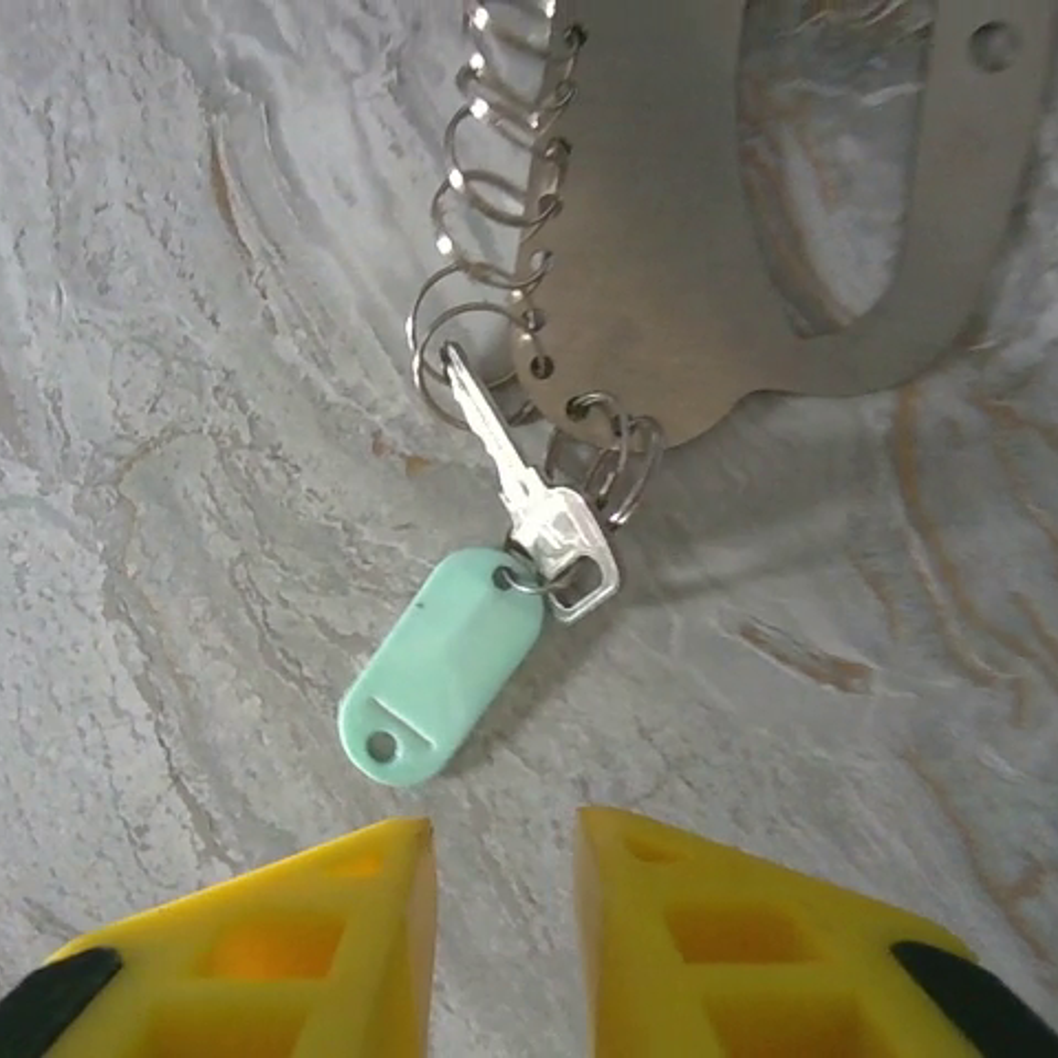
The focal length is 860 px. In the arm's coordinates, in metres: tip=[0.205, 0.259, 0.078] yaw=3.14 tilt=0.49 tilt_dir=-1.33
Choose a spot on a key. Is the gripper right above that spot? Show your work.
Key: at (505, 468)
Where the gripper would land: (549, 739)
Gap right in the picture ≈ -0.006 m
Gap up in the picture ≈ 0.048 m
Picture right, in the arm's axes = (cos(yaw), sin(yaw)) = (cos(3.14), sin(3.14)) = (-1.000, 0.002)
Picture up, in the arm's axes = (-sin(yaw), cos(yaw)) = (-0.002, -1.000)
Move = gap right × picture right + gap up × picture up = -0.006 × (-1.000, 0.002) + 0.048 × (-0.002, -1.000) = (0.006, -0.048) m
Target = tip + move = (0.205, 0.259) + (0.006, -0.048) = (0.211, 0.211) m
Length of the move = √(0.006² + (-0.048)²) = 0.048 m
Lined up (within 0.02 m)? 0.048 ≥ 0.02, so no
